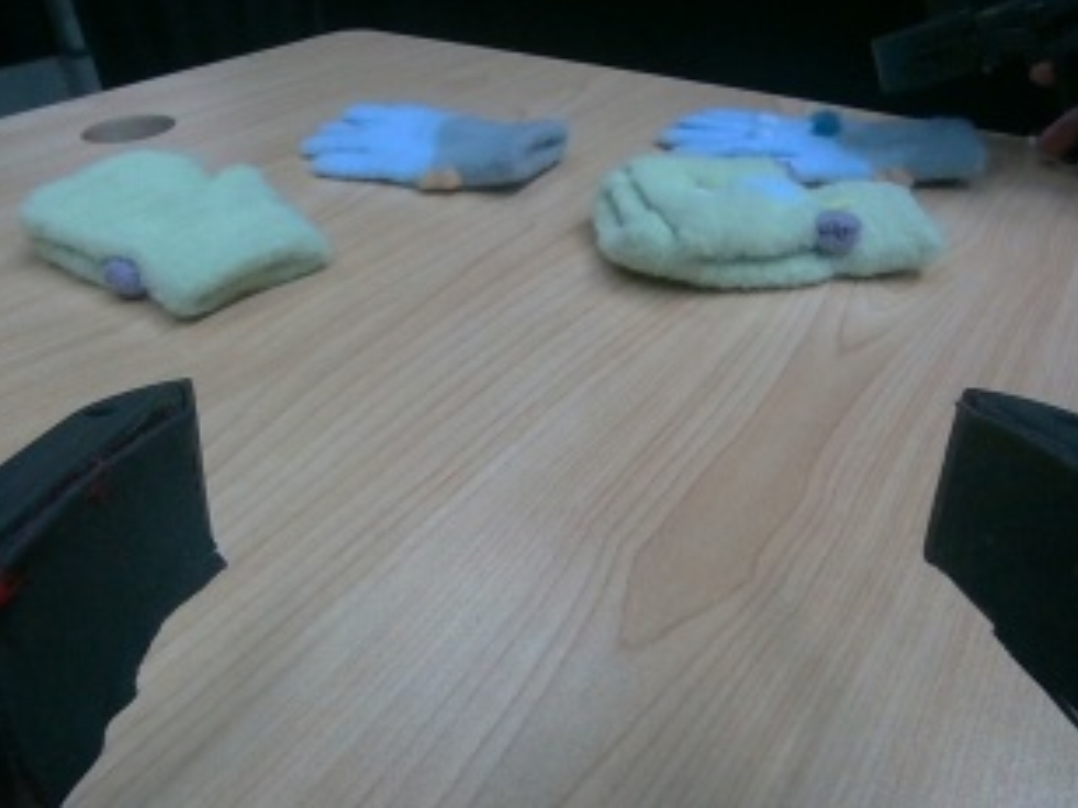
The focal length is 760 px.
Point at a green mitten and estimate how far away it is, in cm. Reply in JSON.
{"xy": [173, 232], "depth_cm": 26.6}
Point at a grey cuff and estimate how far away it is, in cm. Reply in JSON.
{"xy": [435, 141], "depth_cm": 35.5}
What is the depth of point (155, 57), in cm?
160.2
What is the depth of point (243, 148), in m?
0.387
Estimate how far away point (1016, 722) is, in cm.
13.4
